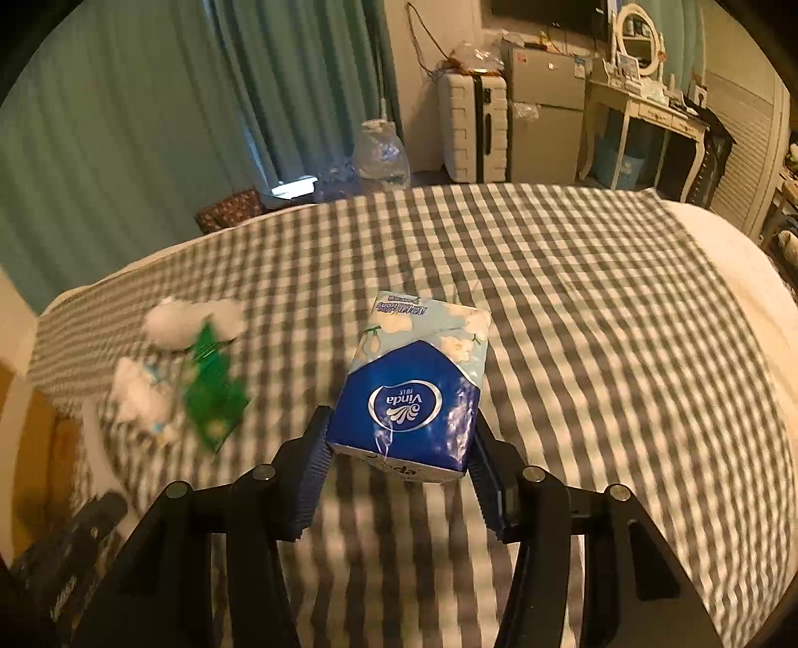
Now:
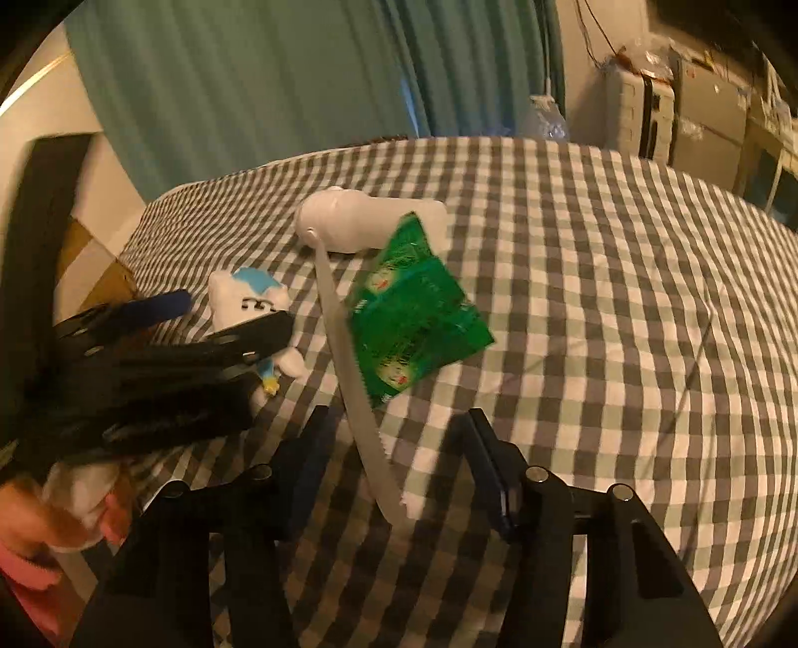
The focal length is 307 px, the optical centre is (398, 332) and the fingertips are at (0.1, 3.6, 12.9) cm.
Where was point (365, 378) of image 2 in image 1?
[202, 436]
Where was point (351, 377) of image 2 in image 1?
[197, 438]
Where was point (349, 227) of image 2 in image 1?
[178, 332]
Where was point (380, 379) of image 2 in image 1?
[208, 436]
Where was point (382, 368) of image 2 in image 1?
[207, 427]
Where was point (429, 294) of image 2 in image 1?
[214, 381]
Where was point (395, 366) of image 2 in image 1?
[214, 429]
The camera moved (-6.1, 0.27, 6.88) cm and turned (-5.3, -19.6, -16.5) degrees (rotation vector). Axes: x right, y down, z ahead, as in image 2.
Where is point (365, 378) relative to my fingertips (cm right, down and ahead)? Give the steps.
Same point in image 1: (202, 436)
Lens distortion: too large to triangulate
Estimated depth ≈ 13.0 cm
Right of the camera = (x - centre x) · depth / focal length = (365 - 398) · 13.0 / 307 = -1.4 cm
Down from the camera = (y - centre y) · depth / focal length = (378 - 332) · 13.0 / 307 = 1.9 cm
Offset = (right, down, depth) - fingertips = (-1.4, 1.9, 13.0) - (0.1, 3.6, 12.9) = (-1.5, -1.7, 0.1) cm
Between the fingers? maybe
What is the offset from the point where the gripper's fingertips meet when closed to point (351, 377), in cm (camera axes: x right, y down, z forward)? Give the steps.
Same point in image 1: (197, 438)
Lens distortion: too large to triangulate
Estimated depth ≈ 13.8 cm
Right of the camera = (x - centre x) · depth / focal length = (351 - 398) · 13.8 / 307 = -2.1 cm
Down from the camera = (y - centre y) · depth / focal length = (377 - 332) · 13.8 / 307 = 2.0 cm
Offset = (right, down, depth) - fingertips = (-2.1, 2.0, 13.8) - (0.1, 3.6, 12.9) = (-2.2, -1.6, 0.9) cm
Between the fingers? maybe
